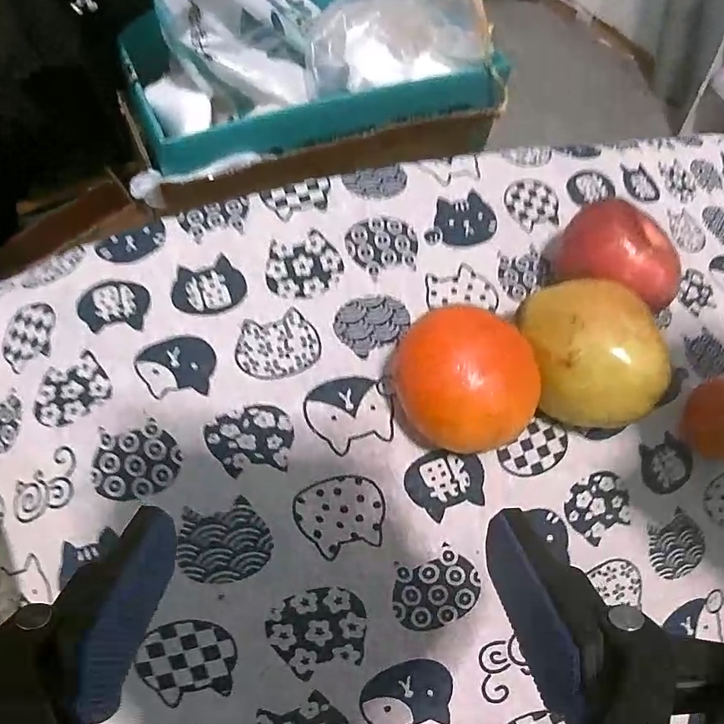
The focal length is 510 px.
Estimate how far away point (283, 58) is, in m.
0.414
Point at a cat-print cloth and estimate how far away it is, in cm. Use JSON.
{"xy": [333, 716], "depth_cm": 17.1}
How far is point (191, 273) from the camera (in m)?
0.259
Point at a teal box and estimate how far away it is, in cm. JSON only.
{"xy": [467, 91], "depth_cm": 41.8}
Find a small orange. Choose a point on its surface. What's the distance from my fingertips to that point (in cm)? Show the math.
Where the fingertips would meet: at (326, 511), depth ~ 13.1 cm
Small orange: at (463, 369), depth ~ 19.6 cm
Ahead = object depth - fingertip depth = 19.6 - 13.1 = 6.5 cm
Right of the fingertips ~ 5.3 cm
Down from the fingertips ~ -3.8 cm
Distance = sqrt(ahead**2 + right**2 + down**2) = sqrt(6.5**2 + 5.3**2 + (-3.8)**2) = 9.2 cm
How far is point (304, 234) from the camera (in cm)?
27.1
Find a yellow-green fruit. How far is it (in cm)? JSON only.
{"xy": [602, 354], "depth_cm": 19.8}
